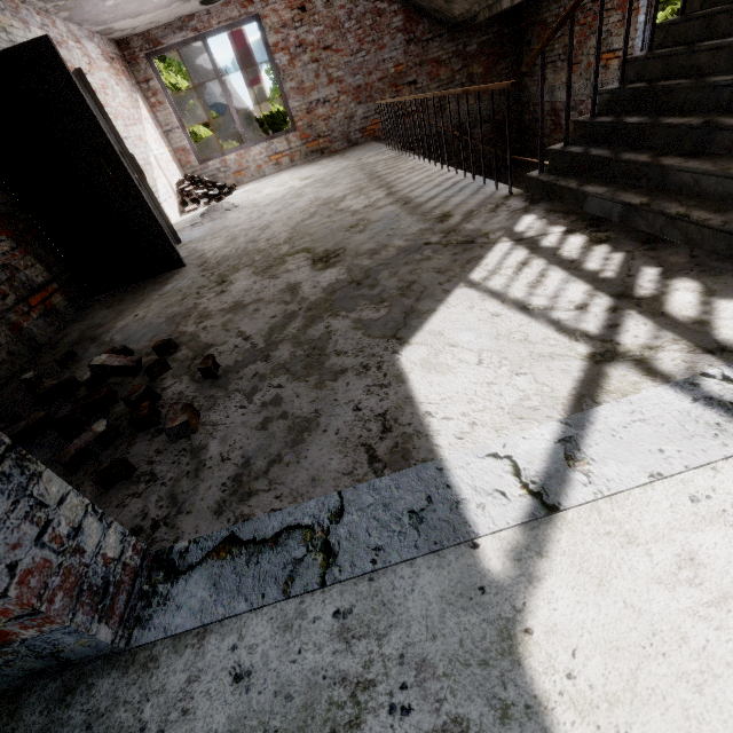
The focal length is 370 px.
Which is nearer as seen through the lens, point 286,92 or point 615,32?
point 615,32

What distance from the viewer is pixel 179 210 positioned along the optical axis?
800cm

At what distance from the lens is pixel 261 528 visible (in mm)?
1271

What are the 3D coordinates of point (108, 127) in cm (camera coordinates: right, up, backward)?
(-333, 308, -473)

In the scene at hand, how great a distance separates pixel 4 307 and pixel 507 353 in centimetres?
422

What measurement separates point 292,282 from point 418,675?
2701mm

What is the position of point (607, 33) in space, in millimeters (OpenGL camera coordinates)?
(4248, 5862, -6457)

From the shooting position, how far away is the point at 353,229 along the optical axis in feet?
12.2

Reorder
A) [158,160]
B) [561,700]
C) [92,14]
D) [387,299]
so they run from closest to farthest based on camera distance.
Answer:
1. [561,700]
2. [387,299]
3. [92,14]
4. [158,160]

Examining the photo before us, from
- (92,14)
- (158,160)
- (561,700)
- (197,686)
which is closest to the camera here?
(561,700)

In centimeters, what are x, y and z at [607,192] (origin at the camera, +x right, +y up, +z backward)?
(154, 111, -234)

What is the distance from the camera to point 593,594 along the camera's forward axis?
2.91 ft

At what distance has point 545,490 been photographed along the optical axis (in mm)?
1104

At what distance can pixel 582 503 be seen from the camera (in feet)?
3.43

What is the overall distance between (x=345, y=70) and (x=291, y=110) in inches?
60.0

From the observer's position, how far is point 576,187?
2566mm

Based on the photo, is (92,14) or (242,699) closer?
(242,699)

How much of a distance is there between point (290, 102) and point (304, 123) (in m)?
0.50

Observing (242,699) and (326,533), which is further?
(326,533)

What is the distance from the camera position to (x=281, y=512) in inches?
51.2

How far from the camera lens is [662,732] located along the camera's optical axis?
69 centimetres

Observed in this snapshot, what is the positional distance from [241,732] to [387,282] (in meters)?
2.26

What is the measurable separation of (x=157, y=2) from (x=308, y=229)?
20.2 feet
